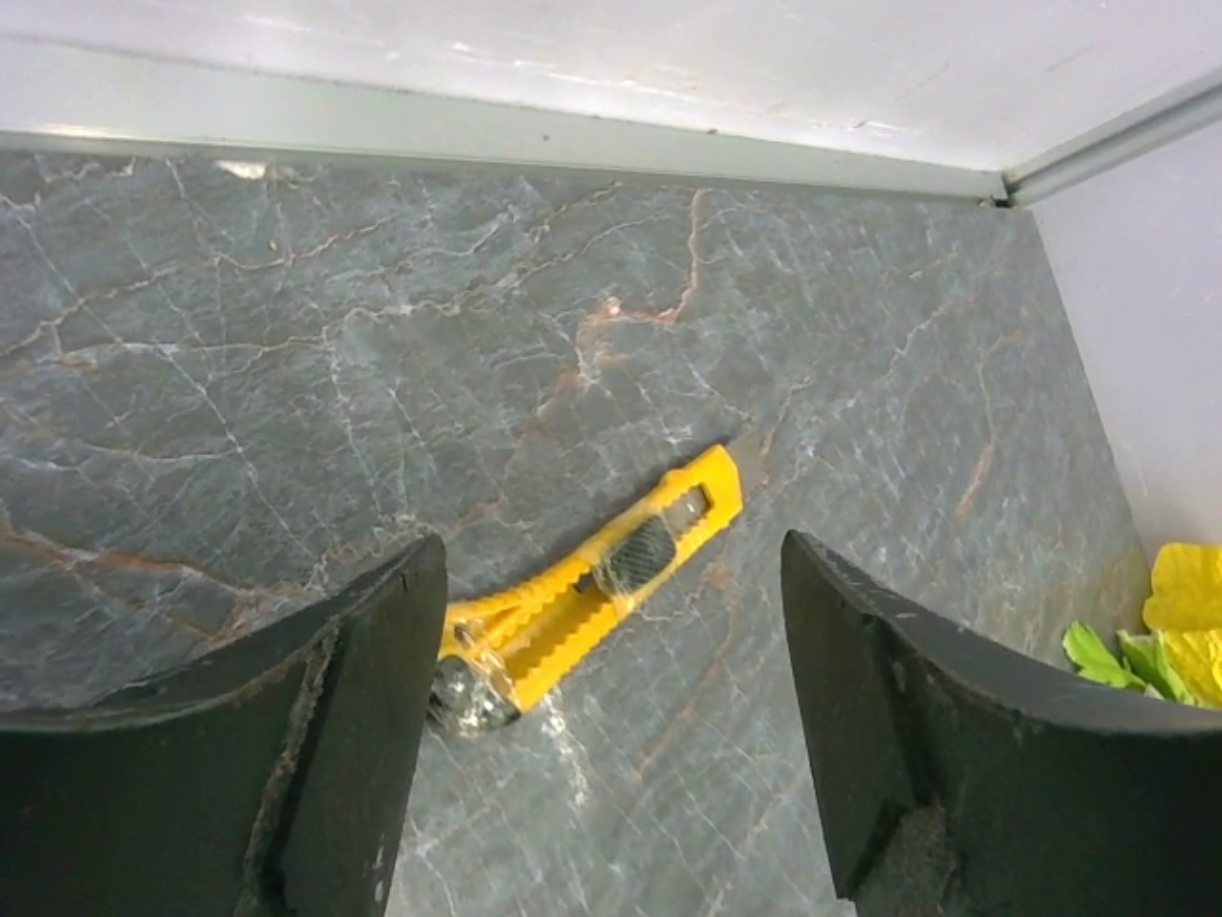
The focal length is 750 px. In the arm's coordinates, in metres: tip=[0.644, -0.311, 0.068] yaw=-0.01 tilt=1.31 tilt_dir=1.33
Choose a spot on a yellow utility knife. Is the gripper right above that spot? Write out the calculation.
Yellow utility knife: pixel (596, 589)
Where the gripper would land: (499, 589)
Error right in the picture: about 0.029 m
Error up in the picture: about 0.003 m
Picture right, in the arm's axes = (cos(yaw), sin(yaw)) = (cos(-0.01), sin(-0.01)) = (1.000, -0.010)
Picture up, in the arm's axes = (-sin(yaw), cos(yaw)) = (0.010, 1.000)
Move = error right * picture right + error up * picture up = 0.029 * (1.000, -0.010) + 0.003 * (0.010, 1.000) = (0.029, 0.003) m
Target = tip + move = (0.644, -0.311) + (0.029, 0.003) = (0.673, -0.308) m
Length of the move = sqrt(0.029^2 + 0.003^2) = 0.029 m
Lined up (within 0.02 m)? 0.029 >= 0.02, so no
